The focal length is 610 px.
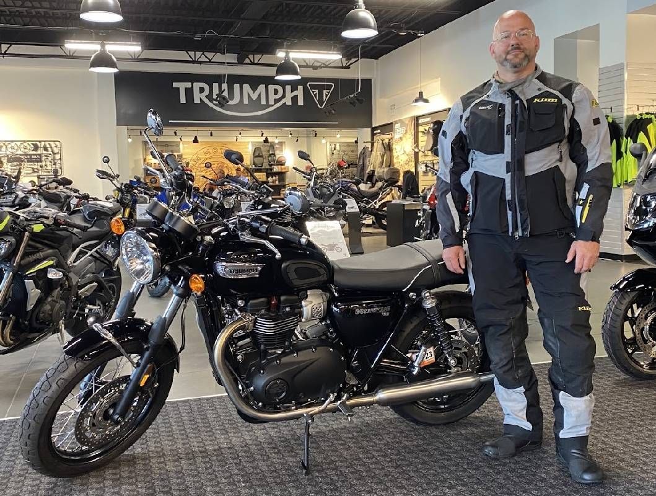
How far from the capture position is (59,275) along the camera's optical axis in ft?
10.8

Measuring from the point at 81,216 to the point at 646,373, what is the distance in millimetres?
3352

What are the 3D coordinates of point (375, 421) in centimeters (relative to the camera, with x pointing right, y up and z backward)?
(20, -75, -264)

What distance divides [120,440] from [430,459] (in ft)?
3.78

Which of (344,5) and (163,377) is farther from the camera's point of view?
(344,5)

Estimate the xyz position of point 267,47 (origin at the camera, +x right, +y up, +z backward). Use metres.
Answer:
(-1.40, 4.62, -14.09)

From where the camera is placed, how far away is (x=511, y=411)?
2.30m

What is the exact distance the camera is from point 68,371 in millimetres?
2035

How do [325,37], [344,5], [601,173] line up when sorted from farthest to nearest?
[325,37] > [344,5] > [601,173]

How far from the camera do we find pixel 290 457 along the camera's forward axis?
2.32 m

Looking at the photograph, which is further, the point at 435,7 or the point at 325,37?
the point at 325,37

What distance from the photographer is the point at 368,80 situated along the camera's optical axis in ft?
51.2

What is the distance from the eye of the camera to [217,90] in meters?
14.4

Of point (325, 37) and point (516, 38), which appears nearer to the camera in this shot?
point (516, 38)

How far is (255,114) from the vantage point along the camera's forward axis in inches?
581

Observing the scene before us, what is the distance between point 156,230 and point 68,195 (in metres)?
3.67

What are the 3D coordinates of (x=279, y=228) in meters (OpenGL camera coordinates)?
(-0.17, 0.07, -2.14)

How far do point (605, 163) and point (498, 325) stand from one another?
0.67m

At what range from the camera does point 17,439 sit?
2.50 meters

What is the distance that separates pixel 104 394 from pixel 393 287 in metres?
1.10

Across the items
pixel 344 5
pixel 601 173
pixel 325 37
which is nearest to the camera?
pixel 601 173

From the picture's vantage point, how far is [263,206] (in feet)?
10.00

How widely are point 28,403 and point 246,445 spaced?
828mm
